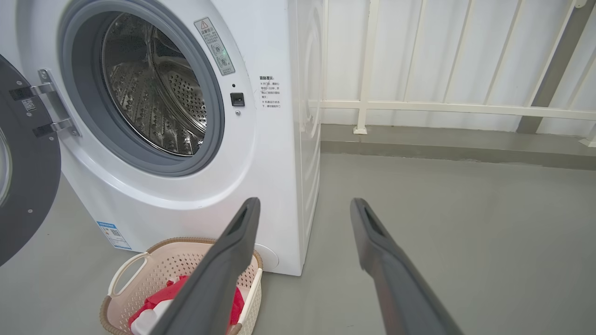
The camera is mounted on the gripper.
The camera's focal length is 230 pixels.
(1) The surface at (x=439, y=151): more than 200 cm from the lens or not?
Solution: No.
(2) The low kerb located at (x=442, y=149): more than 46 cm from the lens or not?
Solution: Yes.
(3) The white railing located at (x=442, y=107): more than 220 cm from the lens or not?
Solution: No.
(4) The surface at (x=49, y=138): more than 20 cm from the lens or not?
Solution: Yes.
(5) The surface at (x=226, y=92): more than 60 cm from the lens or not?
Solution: No.
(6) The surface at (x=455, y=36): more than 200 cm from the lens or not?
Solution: No.
